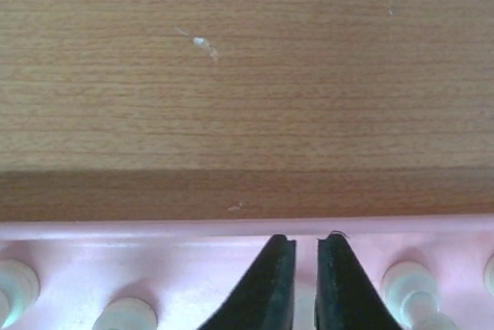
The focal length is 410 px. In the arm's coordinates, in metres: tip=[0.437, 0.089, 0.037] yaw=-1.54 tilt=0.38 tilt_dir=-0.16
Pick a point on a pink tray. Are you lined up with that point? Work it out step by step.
Pink tray: pixel (182, 264)
Where the gripper would land: (306, 228)
Offset right in the image ≈ -0.035 m
Offset up in the image ≈ -0.013 m
Image right, in the arm's axes = (cos(yaw), sin(yaw)) = (cos(-1.54), sin(-1.54)) = (0.031, -1.000)
Image up, in the arm's axes = (-sin(yaw), cos(yaw)) = (1.000, 0.031)
Move = offset right · image right + offset up · image up = -0.035 · (0.031, -1.000) + (-0.013) · (1.000, 0.031) = (-0.014, 0.035) m
Target = tip + move = (0.437, 0.089) + (-0.014, 0.035) = (0.423, 0.124) m
Distance to move = √((-0.014)² + 0.035²) = 0.038 m
Lined up (within 0.02 m)? 0.038 ≥ 0.02, so no
